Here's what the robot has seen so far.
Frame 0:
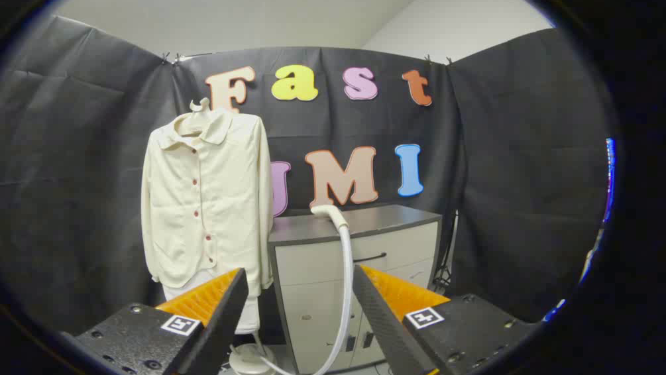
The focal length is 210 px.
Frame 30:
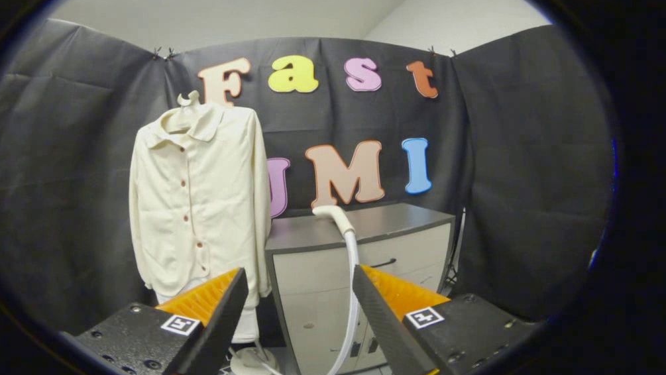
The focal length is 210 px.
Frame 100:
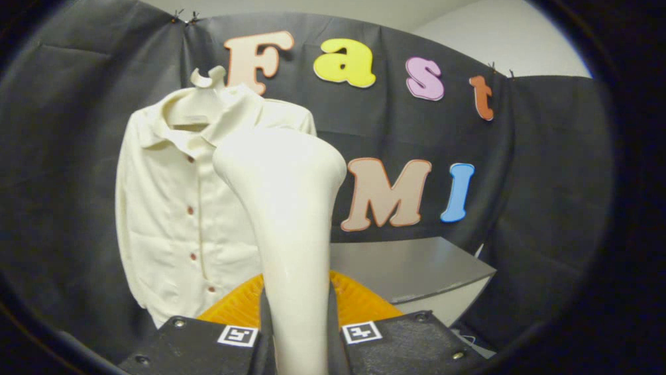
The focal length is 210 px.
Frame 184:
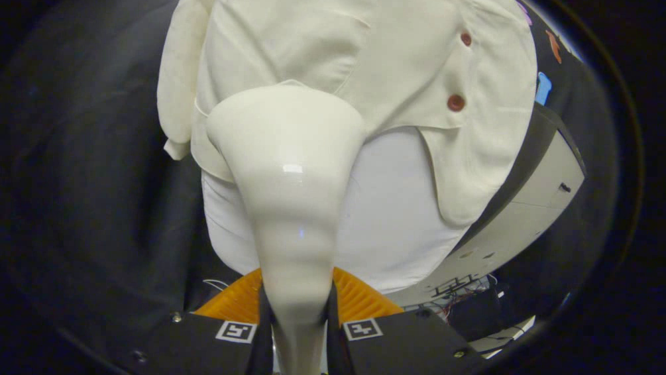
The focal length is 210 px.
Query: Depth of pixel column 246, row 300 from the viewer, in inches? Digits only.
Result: 3.6
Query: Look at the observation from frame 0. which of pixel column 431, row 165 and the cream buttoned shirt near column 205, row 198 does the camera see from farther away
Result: pixel column 431, row 165
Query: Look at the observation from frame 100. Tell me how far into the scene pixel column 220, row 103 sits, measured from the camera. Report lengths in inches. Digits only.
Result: 11.9
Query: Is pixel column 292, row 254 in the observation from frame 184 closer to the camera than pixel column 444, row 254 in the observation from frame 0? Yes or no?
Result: yes
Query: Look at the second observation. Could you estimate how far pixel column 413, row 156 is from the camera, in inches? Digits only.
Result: 36.7
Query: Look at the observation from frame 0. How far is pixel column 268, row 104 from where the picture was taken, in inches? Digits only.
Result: 35.4
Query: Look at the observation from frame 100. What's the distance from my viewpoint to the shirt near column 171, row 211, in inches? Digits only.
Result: 11.4
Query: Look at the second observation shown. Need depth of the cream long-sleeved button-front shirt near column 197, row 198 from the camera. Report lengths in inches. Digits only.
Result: 17.9
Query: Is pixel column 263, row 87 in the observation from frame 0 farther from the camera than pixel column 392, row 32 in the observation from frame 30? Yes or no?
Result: no
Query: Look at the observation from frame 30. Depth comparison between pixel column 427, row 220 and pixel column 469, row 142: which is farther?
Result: pixel column 469, row 142
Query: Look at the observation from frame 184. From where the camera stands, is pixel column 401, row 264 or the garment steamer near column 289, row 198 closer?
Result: garment steamer near column 289, row 198
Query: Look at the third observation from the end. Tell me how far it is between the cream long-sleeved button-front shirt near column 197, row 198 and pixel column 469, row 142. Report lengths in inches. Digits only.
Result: 49.8
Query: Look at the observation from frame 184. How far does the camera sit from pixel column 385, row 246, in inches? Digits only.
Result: 8.5
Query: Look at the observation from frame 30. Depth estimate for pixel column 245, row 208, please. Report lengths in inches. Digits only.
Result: 18.8
